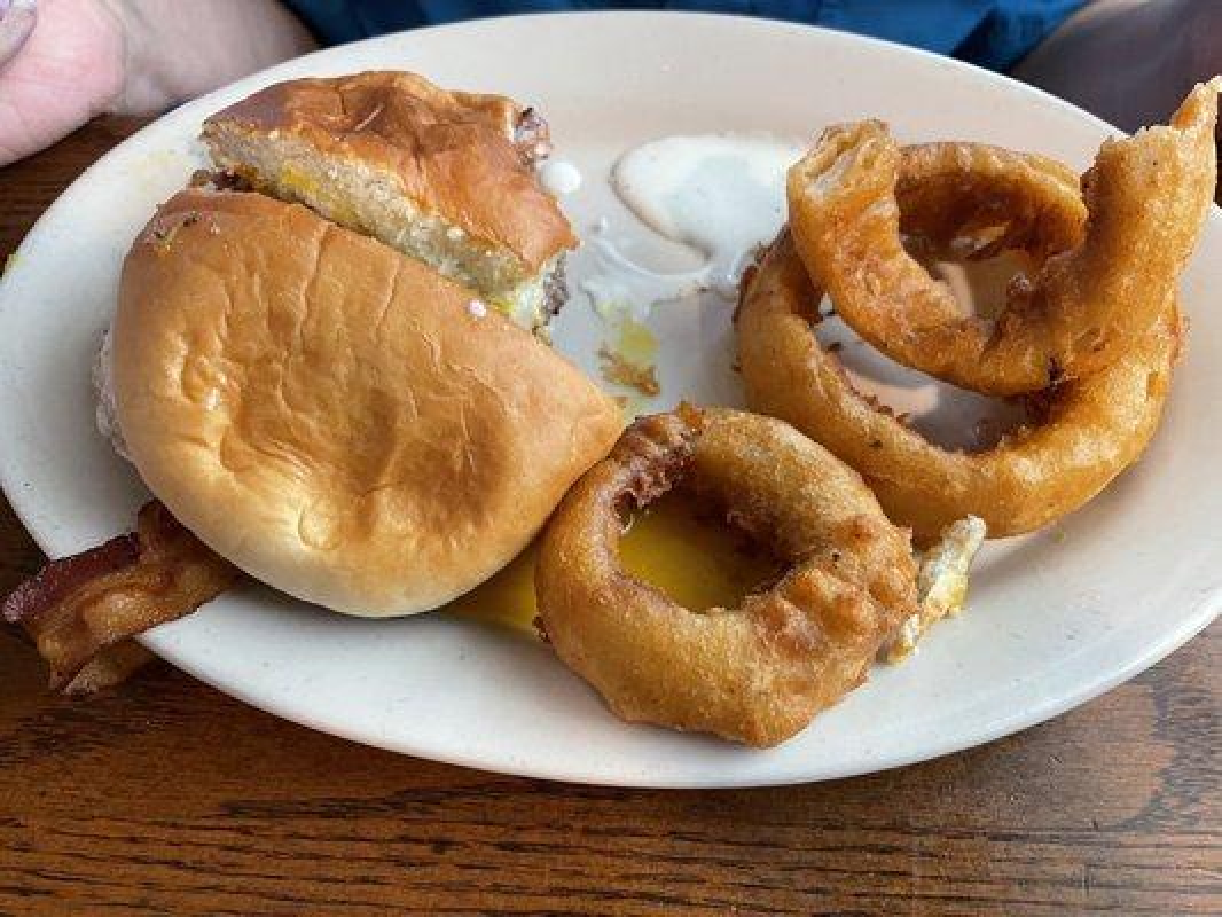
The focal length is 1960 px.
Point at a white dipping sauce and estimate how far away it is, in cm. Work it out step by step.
Location: (695, 212)
Edges: (592, 296), (782, 140)
Apparent span = √((782 − 592)² + (296 − 140)²) = 246 px
True span ≈ 6.7 cm
Distance = focal length × true span / apparent span = 1960 × 6.7 / 246 = 53.4 cm
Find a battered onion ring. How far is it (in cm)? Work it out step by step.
Location: (925, 468)
Edges: (741, 367), (1136, 459)
Apparent span = √((1136 − 741)² + (459 − 367)²) = 406 px
True span ≈ 9.3 cm
Distance = focal length × true span / apparent span = 1960 × 9.3 / 406 = 44.9 cm
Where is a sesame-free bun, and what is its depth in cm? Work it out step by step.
Location: (338, 406)
Edges: (122, 287), (544, 516)
Apparent span = √((544 − 122)² + (516 − 287)²) = 480 px
True span ≈ 10.1 cm
Distance = focal length × true span / apparent span = 1960 × 10.1 / 480 = 41.2 cm
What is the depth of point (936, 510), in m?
0.445
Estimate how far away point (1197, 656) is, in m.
0.436
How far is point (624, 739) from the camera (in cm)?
39.7
